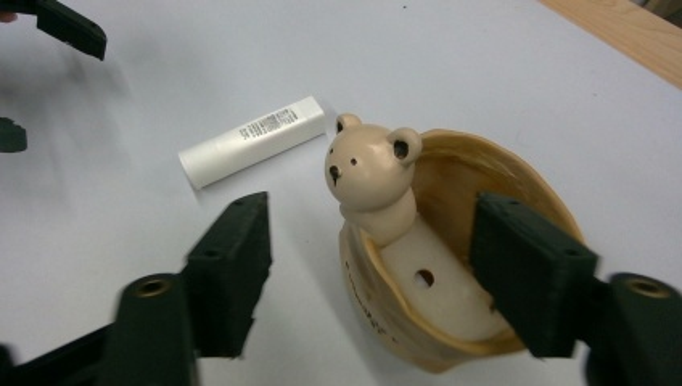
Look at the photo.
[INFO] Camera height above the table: 18 centimeters
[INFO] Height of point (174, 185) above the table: 0 centimeters
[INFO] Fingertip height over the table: 8 centimeters
